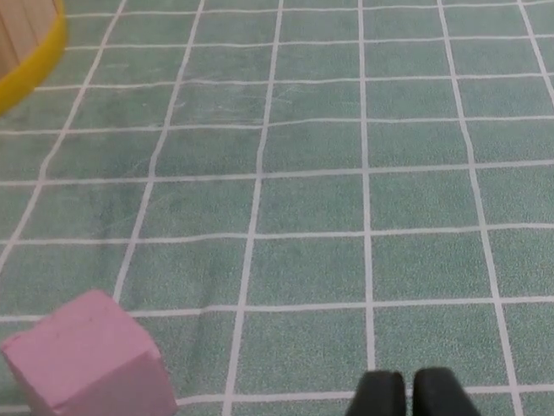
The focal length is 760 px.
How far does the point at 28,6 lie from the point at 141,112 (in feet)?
0.278

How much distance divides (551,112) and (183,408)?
23.3 cm

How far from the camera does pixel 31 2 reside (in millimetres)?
430

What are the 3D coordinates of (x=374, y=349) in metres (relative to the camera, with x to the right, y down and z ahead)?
(0.035, 0.051, 0.274)

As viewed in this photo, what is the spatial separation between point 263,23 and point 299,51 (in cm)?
4.1

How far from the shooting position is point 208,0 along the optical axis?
0.504 metres

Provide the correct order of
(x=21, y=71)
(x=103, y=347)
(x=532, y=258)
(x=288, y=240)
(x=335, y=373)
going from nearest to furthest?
(x=103, y=347) < (x=335, y=373) < (x=532, y=258) < (x=288, y=240) < (x=21, y=71)

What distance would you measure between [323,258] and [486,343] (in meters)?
0.077

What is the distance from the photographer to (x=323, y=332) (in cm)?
28.4

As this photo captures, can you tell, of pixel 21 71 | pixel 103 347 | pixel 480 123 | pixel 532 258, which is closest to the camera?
pixel 103 347

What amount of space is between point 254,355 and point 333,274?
49 millimetres

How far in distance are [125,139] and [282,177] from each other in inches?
3.42

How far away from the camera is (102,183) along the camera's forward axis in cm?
36.8

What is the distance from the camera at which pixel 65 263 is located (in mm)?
329

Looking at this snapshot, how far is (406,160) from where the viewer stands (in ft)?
1.173

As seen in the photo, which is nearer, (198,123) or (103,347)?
(103,347)

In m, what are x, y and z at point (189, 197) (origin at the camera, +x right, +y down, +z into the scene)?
(-0.039, -0.005, 0.354)

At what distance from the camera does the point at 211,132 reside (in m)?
0.391

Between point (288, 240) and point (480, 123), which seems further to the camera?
point (480, 123)

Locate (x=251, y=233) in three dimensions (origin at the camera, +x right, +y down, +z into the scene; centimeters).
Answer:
(-1.1, 1.1, 33.0)

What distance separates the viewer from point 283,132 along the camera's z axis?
1.258ft

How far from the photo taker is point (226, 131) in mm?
390

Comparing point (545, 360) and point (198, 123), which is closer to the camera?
point (545, 360)
